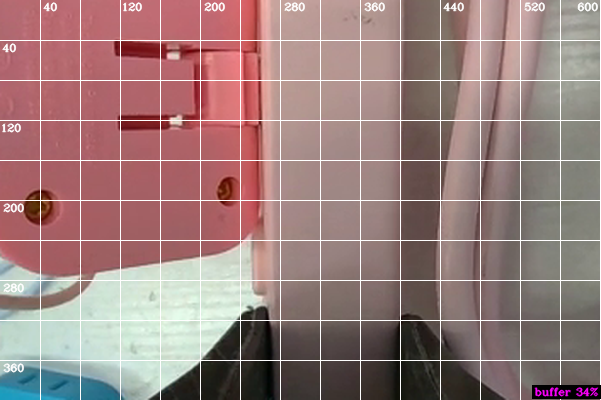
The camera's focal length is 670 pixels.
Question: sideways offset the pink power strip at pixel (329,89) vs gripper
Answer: Left 0.1cm.

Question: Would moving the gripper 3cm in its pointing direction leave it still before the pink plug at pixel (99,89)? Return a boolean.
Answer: False

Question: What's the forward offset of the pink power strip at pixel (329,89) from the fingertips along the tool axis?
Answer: 2.4cm.

